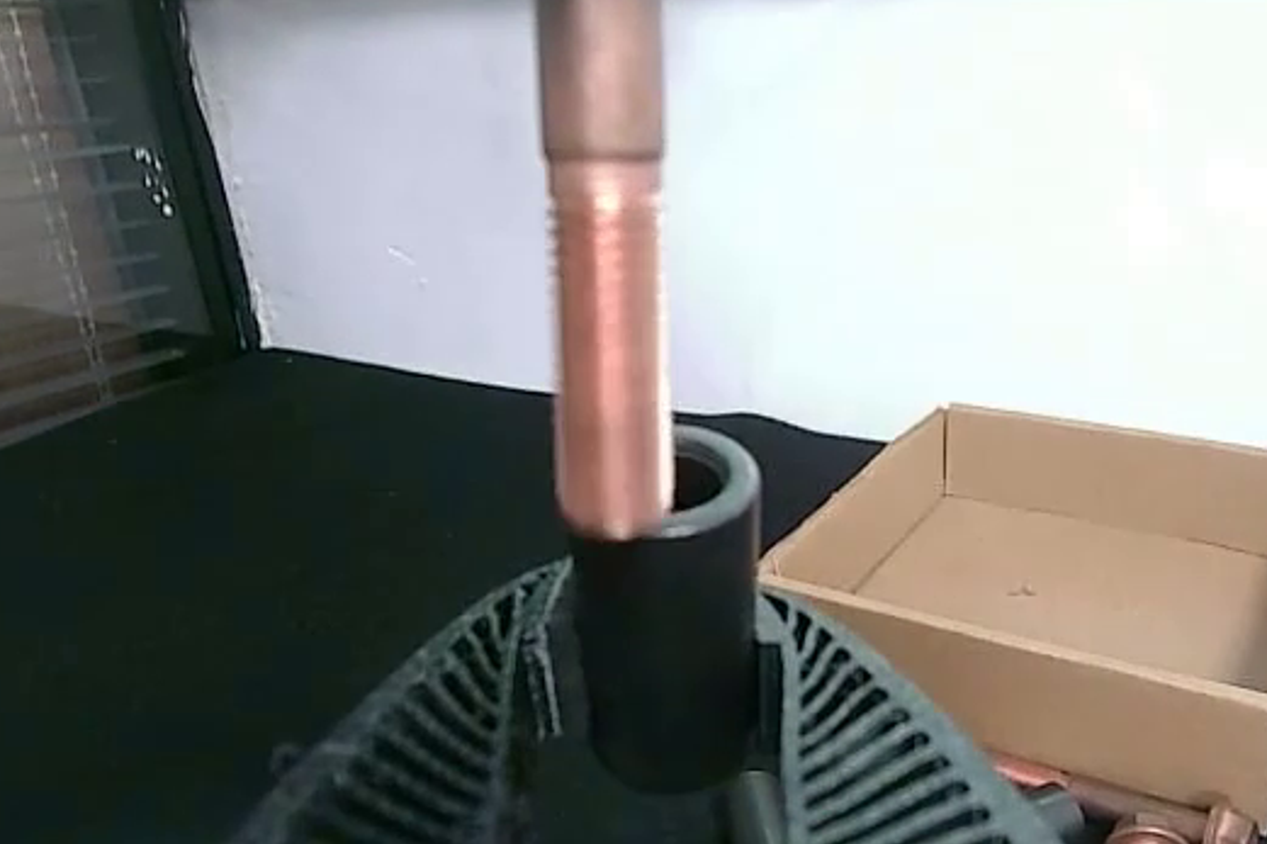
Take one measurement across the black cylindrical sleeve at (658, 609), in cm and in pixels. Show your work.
Physical span ≈ 1.9 cm
Edges: (572, 608), (754, 611)
Apparent span = √((754 − 572)² + (611 − 608)²) = 182 px
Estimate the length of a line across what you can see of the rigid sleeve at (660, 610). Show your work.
Physical span ≈ 1.9 cm
Edges: (572, 610), (755, 610)
Apparent span = 755 − 572 = 183 px
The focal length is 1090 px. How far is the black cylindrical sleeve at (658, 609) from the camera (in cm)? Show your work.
Depth = focal length × physical span / apparent span = 1090 × 1.9 / 182 = 11.4 cm
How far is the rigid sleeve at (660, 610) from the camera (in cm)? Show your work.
Depth = focal length × physical span / apparent span = 1090 × 1.9 / 183 = 11.3 cm
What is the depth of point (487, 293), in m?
0.636
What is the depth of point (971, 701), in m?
0.314
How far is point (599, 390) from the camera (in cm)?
9.6
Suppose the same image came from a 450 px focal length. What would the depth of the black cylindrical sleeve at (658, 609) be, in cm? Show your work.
Depth = focal length × physical span / apparent span = 450 × 1.9 / 182 = 4.7 cm
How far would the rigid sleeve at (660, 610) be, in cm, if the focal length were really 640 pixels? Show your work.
Depth = focal length × physical span / apparent span = 640 × 1.9 / 183 = 6.6 cm
